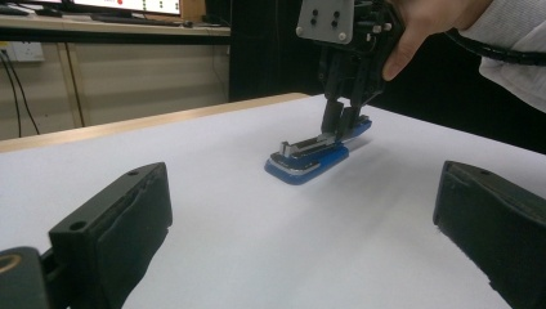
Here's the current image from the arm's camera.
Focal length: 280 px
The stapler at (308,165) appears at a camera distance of 0.343 m.
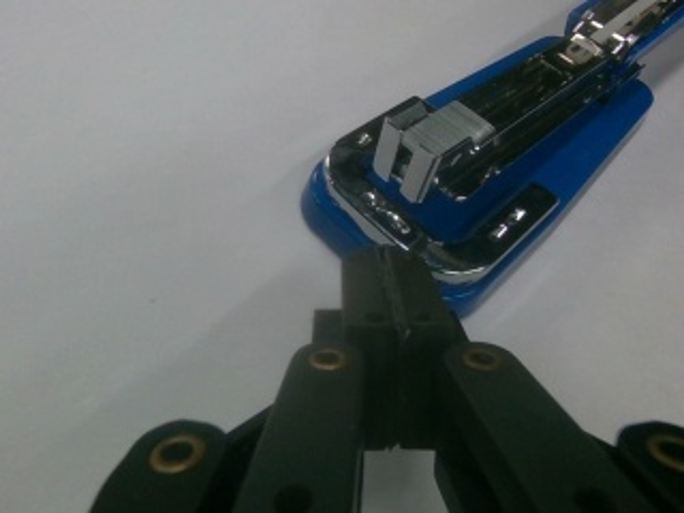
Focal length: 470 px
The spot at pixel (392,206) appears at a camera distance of 0.115 m.
